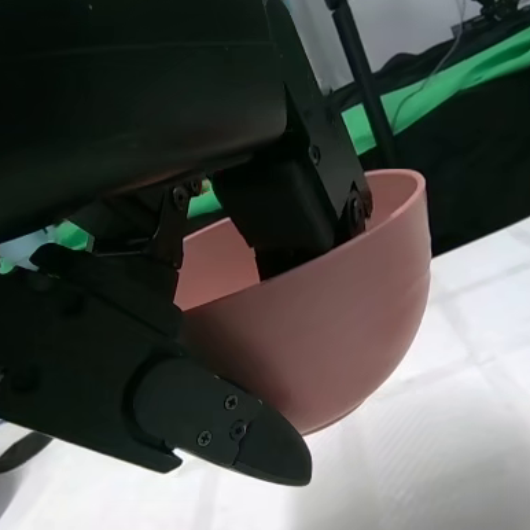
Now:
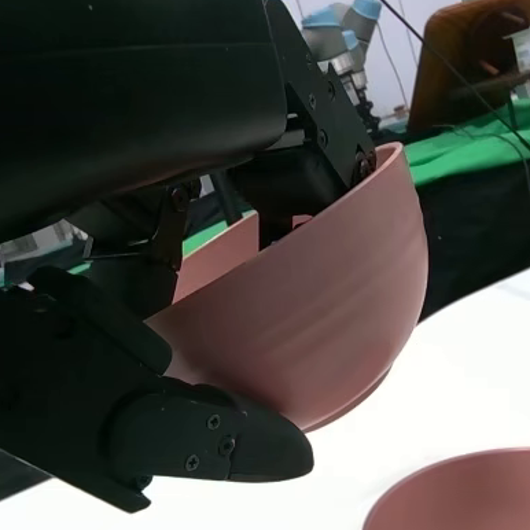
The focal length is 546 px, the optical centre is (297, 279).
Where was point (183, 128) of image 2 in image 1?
on the gripper
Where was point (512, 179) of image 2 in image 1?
out of view
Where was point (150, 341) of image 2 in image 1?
on the gripper
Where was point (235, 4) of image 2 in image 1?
on the gripper
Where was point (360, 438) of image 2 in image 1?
out of view
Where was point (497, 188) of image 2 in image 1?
out of view
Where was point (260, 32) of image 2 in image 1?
on the gripper
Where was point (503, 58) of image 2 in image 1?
out of view
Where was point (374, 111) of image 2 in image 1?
out of view
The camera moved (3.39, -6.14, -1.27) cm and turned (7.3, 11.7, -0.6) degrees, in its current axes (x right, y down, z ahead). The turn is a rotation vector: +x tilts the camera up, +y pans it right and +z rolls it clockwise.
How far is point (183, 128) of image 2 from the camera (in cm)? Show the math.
Same point in image 1: it moves with the camera, so can't triangulate
Estimated depth ≈ 7.4 cm
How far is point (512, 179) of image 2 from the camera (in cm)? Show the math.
Same point in image 1: out of view, so can't triangulate
Estimated depth ≈ 83.4 cm
